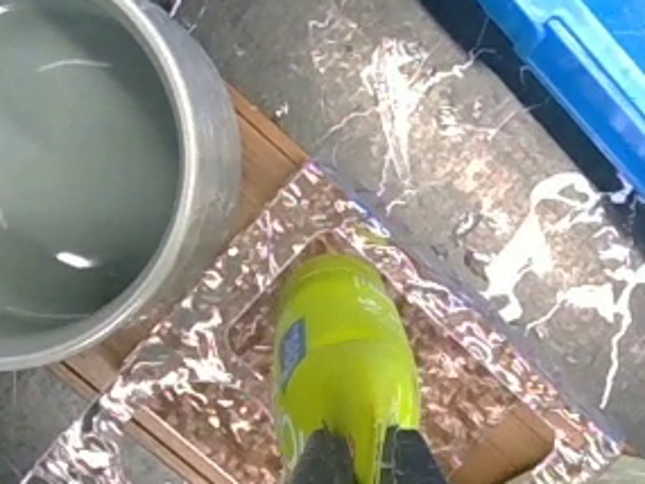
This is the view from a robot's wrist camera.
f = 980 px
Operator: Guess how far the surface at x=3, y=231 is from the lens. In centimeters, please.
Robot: 29.0 cm.
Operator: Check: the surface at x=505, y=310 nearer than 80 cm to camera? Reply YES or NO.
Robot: YES.
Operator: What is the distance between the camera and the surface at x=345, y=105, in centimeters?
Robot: 32.6 cm.
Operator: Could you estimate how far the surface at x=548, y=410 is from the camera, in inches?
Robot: 8.9 in.
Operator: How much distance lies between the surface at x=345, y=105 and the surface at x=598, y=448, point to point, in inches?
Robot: 5.8 in.
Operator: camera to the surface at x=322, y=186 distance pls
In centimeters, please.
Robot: 22.1 cm.
